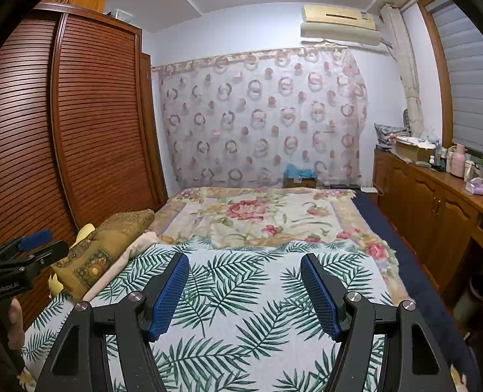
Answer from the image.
Q: What is the range offset of the point at [170, 132] behind the point at [306, 326]?
A. 1938 millimeters
B. 3559 millimeters
A: A
Q: What's the 3D distance the floral quilt at [255, 213] to the louvred wardrobe at [92, 119]?
A. 686 millimeters
B. 316 millimeters
C. 466 millimeters
D. 1012 millimeters
A: D
Q: Does the point at [269, 44] or the louvred wardrobe at [92, 119] sit farther from the camera?
A. the louvred wardrobe at [92, 119]
B. the point at [269, 44]
A: B
Q: Guess how far the floral quilt at [255, 213] is from the lens.
A. 1087 millimeters
B. 570 millimeters
C. 2074 millimeters
A: A
